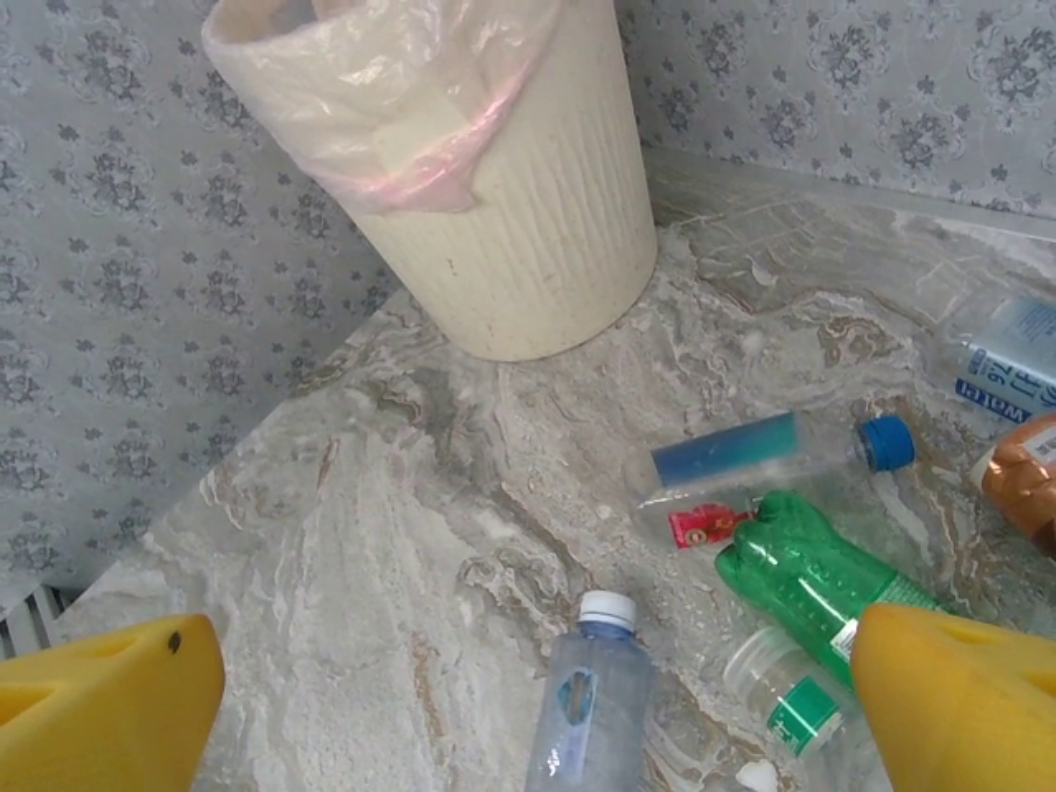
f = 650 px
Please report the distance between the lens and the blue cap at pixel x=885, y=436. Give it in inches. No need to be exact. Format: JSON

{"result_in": 14}

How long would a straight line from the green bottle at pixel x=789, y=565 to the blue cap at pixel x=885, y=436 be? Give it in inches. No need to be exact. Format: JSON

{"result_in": 4}

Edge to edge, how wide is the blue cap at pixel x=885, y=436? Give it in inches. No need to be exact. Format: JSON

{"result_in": 1}

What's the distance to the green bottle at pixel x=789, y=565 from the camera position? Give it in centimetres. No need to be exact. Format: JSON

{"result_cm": 32}

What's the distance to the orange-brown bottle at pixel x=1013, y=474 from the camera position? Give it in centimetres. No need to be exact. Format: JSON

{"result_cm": 31}

